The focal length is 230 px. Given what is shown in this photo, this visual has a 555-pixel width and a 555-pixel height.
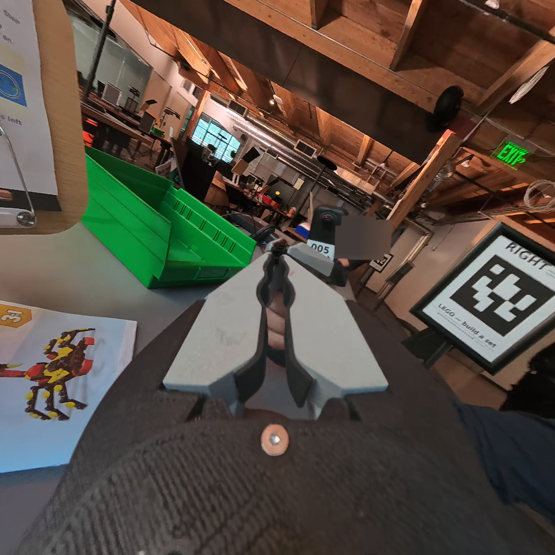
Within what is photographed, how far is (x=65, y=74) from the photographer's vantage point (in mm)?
227

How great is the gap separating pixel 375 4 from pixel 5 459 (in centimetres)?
443.2

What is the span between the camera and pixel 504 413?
0.325 metres

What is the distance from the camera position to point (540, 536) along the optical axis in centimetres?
39.0

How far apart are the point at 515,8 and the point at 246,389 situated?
387.5 cm

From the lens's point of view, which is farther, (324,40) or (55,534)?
(324,40)

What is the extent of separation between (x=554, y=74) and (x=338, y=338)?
4.168 meters

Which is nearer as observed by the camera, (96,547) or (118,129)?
(96,547)

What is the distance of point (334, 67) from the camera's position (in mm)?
3425

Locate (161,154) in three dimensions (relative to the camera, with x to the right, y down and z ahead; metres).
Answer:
(-2.251, -2.374, 4.505)

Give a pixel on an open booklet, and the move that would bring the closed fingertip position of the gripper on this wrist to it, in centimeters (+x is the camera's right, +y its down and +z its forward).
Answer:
[60,375], offset (-15.8, 8.6, 1.7)

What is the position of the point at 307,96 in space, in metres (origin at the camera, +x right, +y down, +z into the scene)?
(0.466, -2.841, 3.665)

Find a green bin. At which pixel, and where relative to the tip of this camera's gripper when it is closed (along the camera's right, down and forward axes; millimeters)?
[168,222], offset (-131, -51, 128)

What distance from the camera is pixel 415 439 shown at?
0.175 feet

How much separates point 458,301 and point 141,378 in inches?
30.10

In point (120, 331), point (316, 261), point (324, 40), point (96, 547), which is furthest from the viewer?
point (324, 40)

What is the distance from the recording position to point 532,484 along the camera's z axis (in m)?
0.269

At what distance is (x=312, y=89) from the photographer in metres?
3.602

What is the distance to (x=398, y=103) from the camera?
10.912 feet
